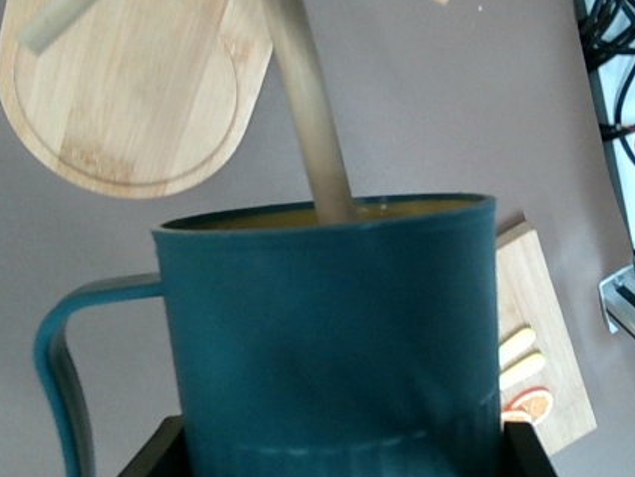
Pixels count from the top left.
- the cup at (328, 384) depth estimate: 107mm
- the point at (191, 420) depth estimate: 127mm
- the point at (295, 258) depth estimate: 103mm
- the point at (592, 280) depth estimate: 545mm
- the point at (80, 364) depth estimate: 449mm
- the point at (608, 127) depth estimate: 469mm
